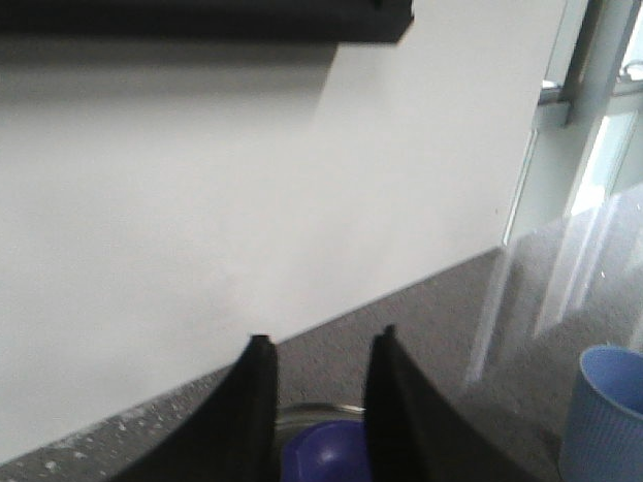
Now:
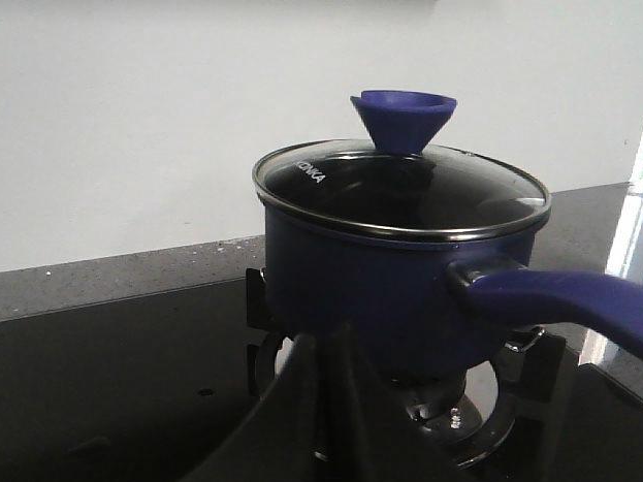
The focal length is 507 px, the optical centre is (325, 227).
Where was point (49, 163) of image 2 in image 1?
out of view
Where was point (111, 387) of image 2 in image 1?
out of view
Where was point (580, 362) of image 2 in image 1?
out of view
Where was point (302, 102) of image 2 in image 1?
[156, 248]
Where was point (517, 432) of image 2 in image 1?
out of view
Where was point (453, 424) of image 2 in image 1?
out of view
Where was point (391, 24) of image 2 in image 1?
[271, 142]
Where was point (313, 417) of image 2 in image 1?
on the gripper
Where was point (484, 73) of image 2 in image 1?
[376, 182]
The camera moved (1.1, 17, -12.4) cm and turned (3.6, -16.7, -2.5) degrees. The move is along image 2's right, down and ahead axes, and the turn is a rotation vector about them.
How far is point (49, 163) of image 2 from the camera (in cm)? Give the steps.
Match in image 1: out of view, so can't triangulate
Depth by eye ≈ 47.5 cm
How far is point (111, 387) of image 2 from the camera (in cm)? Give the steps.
Match in image 1: out of view, so can't triangulate
Depth by eye ≈ 34.7 cm
